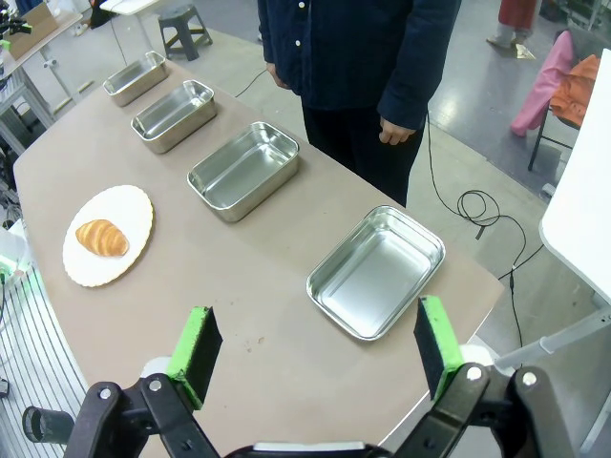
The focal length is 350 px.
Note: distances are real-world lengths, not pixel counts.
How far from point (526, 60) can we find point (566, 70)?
111.9 centimetres

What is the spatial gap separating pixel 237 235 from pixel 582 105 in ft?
5.744

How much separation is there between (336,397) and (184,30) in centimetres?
274.0

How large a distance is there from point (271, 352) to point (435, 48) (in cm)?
57.5

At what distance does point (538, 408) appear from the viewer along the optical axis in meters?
0.064

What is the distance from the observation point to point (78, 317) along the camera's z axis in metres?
0.522

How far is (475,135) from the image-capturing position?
177.2 cm

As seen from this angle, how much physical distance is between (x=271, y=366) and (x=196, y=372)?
375 mm

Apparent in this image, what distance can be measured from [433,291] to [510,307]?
1070 mm

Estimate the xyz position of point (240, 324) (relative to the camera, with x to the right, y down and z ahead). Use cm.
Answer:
(-9.7, 13.1, 49.0)

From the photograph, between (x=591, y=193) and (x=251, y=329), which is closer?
(x=251, y=329)

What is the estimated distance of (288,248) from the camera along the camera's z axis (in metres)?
0.544

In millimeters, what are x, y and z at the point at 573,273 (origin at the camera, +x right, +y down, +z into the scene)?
(1279, 180, 1293)

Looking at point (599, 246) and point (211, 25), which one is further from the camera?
point (211, 25)

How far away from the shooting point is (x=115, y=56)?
258.0 centimetres

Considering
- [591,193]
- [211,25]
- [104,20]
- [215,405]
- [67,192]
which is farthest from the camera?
[104,20]

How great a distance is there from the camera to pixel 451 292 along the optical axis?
0.478 m

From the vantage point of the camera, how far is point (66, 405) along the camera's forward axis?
0.573 meters

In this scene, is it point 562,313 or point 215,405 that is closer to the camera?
point 215,405

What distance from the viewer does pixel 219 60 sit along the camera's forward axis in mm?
2420

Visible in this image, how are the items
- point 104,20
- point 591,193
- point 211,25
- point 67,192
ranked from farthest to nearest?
point 104,20 → point 211,25 → point 67,192 → point 591,193

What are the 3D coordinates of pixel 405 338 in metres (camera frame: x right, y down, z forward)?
(0.138, 0.143, 0.453)

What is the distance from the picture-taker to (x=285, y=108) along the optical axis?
2.015 metres
